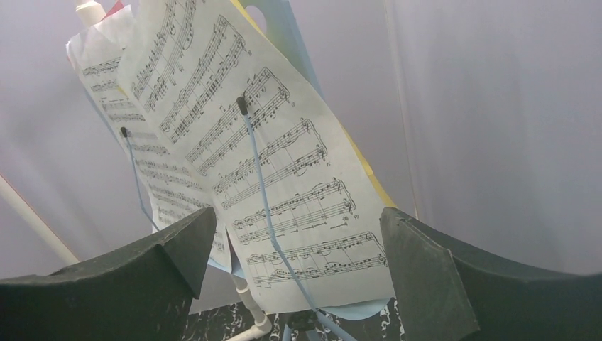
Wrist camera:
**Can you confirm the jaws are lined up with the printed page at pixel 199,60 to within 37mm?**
No

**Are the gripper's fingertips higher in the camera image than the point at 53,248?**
Yes

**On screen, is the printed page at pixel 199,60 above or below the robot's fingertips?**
Above

